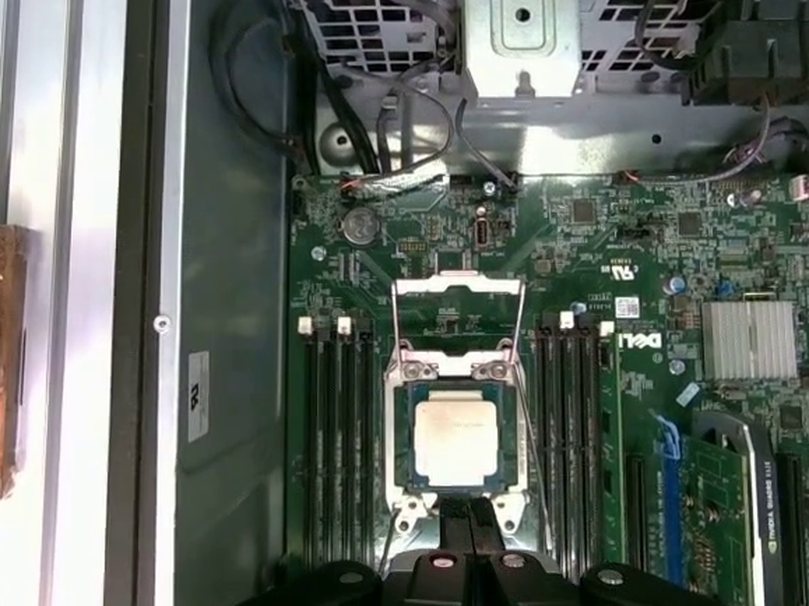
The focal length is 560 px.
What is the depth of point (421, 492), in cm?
29.5
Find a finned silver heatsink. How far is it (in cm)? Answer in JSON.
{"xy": [751, 337], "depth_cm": 29.3}
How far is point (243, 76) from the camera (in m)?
0.234
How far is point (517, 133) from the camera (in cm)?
32.7
